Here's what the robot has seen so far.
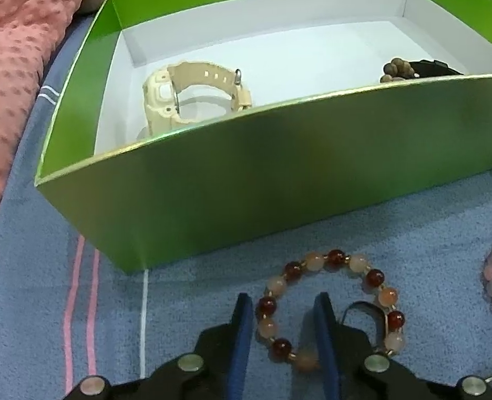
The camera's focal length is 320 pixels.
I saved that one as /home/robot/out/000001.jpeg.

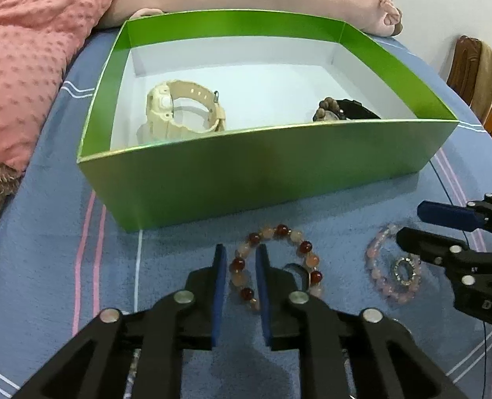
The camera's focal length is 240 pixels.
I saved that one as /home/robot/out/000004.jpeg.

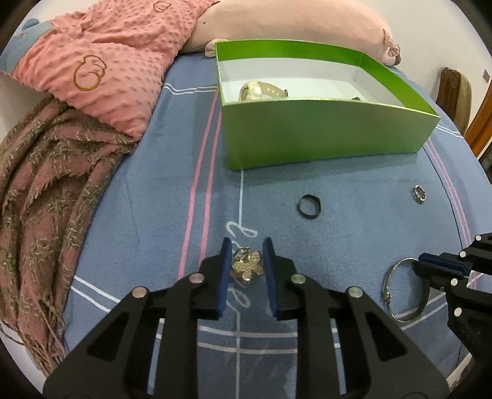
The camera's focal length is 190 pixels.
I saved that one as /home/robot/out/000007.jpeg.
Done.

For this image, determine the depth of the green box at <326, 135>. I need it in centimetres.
15 cm

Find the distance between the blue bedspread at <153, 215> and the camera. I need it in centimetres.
15 cm

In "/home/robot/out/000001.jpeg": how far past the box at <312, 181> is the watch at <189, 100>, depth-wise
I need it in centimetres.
9 cm

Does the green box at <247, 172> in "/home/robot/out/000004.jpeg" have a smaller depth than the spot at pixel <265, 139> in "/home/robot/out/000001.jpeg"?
no

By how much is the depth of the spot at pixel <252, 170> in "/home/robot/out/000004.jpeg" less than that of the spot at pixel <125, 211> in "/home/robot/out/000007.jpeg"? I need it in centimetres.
3 cm

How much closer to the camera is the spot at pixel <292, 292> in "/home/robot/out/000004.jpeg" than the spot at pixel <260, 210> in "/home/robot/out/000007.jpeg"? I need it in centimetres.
7 cm

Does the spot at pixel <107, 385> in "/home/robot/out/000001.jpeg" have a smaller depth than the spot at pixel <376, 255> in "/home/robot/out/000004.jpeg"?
yes

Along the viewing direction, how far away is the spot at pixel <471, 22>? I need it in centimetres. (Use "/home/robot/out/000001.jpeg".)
18 cm

